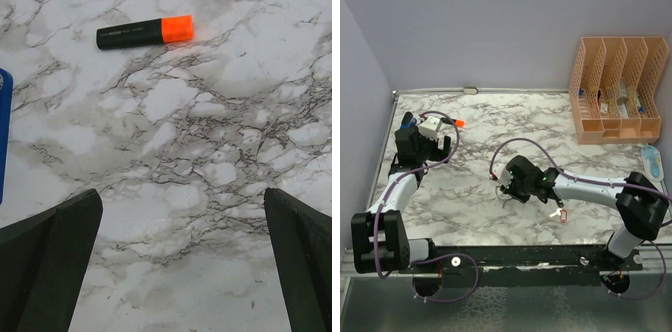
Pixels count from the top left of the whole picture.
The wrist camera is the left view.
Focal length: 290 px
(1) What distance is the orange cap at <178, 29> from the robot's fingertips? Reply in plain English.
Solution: Distance from the claw tips to the orange cap at <178, 29> is estimated at 21.6 cm.
